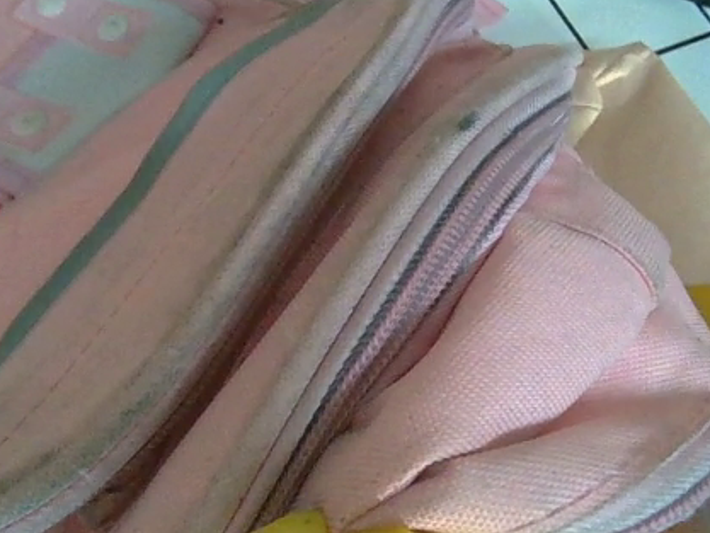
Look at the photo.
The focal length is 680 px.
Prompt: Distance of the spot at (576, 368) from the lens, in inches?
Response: About 4.2 in

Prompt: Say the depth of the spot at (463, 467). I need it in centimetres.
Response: About 9.3 cm

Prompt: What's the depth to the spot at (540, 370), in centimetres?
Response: About 10.3 cm

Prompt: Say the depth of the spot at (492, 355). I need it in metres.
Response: About 0.101 m

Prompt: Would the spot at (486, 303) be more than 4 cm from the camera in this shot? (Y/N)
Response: Y

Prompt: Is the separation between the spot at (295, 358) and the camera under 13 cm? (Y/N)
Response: Y

